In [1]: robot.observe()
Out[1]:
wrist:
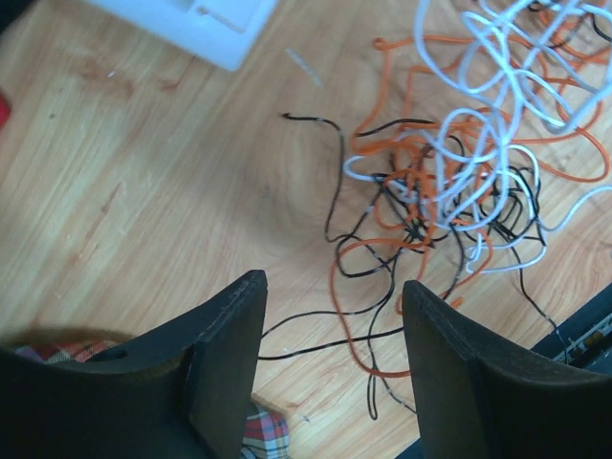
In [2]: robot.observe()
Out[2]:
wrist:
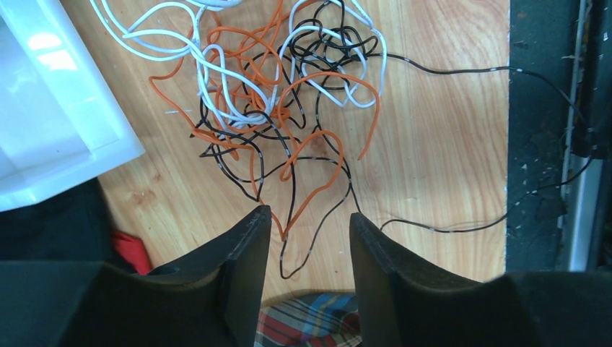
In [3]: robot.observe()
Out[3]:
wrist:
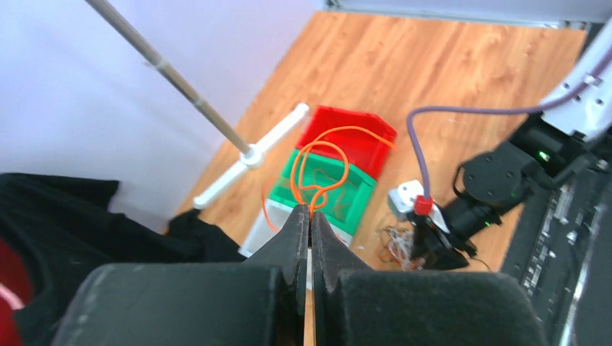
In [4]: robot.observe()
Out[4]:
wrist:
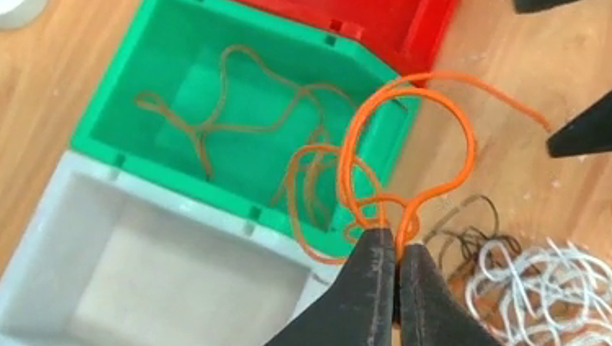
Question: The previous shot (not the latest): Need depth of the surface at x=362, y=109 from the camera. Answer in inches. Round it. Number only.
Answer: 30

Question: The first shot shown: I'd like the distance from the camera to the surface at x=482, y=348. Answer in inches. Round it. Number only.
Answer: 3

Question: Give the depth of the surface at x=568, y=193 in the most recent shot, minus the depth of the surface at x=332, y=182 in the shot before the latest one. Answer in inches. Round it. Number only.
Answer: -9

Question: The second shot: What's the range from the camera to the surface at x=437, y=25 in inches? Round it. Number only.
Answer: 7

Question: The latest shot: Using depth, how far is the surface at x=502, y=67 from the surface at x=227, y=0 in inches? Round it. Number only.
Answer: 8

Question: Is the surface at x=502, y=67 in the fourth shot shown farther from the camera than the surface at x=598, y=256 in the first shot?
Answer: Yes.

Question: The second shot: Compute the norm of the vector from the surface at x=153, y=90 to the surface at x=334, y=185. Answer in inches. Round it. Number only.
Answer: 6

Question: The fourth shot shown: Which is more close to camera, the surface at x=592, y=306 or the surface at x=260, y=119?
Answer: surface at x=592, y=306

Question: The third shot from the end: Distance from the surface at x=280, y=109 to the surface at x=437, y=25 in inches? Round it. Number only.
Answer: 4

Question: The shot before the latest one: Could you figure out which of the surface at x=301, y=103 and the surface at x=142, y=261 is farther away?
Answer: surface at x=301, y=103

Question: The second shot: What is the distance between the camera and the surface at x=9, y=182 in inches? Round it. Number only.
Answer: 9

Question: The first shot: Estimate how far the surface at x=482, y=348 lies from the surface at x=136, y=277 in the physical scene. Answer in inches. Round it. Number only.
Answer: 8

